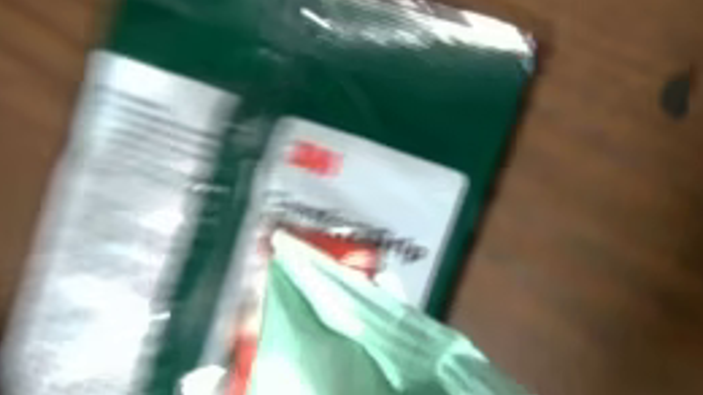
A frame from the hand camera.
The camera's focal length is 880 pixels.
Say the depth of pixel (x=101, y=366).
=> 0.291 metres
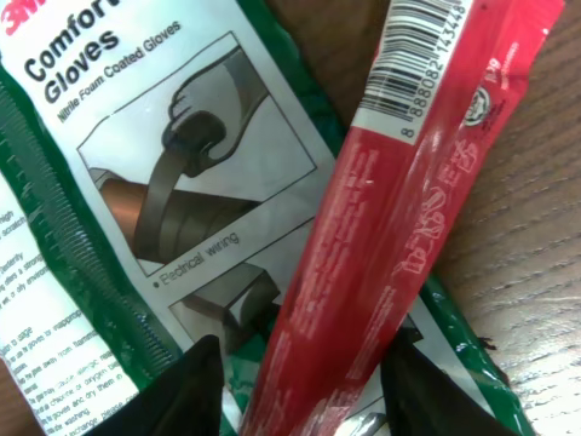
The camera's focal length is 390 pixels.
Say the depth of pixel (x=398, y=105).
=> 0.070 metres
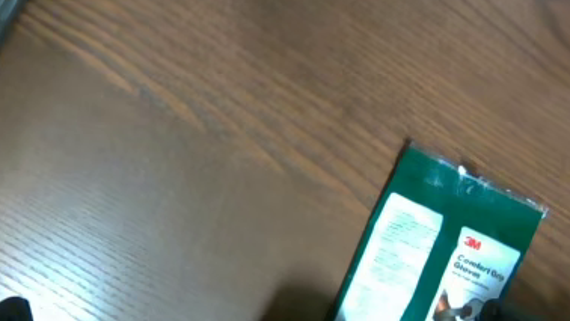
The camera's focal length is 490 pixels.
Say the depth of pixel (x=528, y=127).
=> 0.447 metres
